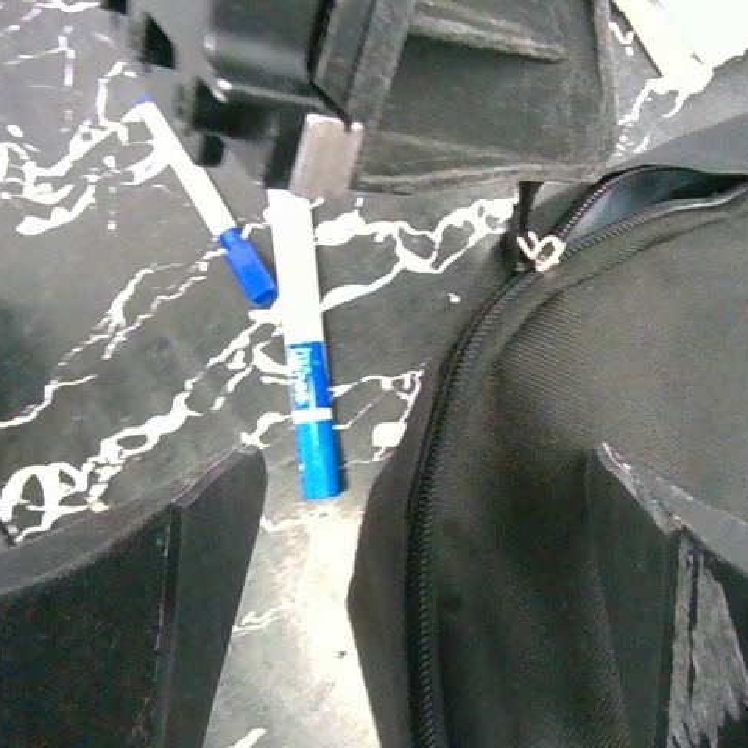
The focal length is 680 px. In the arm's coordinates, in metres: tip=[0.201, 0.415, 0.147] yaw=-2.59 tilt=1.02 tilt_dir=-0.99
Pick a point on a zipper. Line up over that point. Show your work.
Zipper: at (421, 502)
Where the gripper would land: (426, 462)
Gap right in the image ≈ -0.001 m
Gap up in the image ≈ -0.009 m
Image right, in the arm's axes = (cos(yaw), sin(yaw)) = (cos(-2.59), sin(-2.59)) = (-0.852, -0.524)
Image up, in the arm's axes = (-sin(yaw), cos(yaw)) = (0.524, -0.852)
Move = gap right × image right + gap up × image up = -0.001 × (-0.852, -0.524) + (-0.009) × (0.524, -0.852) = (-0.004, 0.008) m
Target = tip + move = (0.201, 0.415) + (-0.004, 0.008) = (0.197, 0.423) m
Distance to move = √((-0.004)² + 0.008²) = 0.009 m
Lined up already (within 0.02 m)? 0.009 < 0.02, so yes
